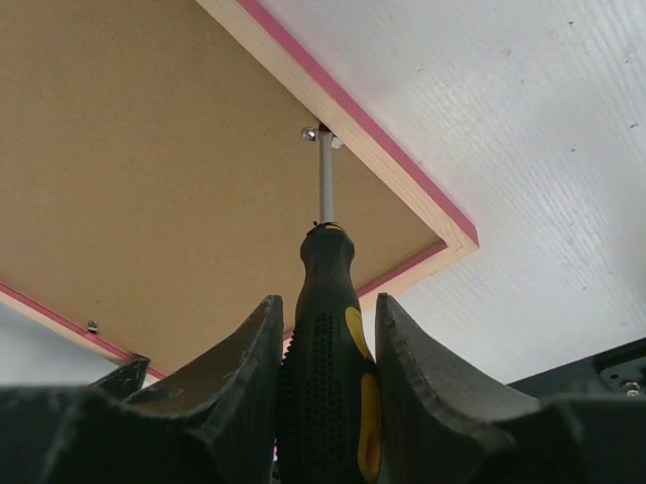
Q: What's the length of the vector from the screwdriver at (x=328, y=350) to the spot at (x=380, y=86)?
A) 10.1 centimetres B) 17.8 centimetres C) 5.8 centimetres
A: B
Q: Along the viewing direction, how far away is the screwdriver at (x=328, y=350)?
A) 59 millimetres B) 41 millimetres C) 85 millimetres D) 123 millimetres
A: D
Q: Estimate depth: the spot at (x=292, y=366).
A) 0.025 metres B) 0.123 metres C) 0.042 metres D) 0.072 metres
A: B
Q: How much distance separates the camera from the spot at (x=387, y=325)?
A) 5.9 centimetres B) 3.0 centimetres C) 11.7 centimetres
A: C
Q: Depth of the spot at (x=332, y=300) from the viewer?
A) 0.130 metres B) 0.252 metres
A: A
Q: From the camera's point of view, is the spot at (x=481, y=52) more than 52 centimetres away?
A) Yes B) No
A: B
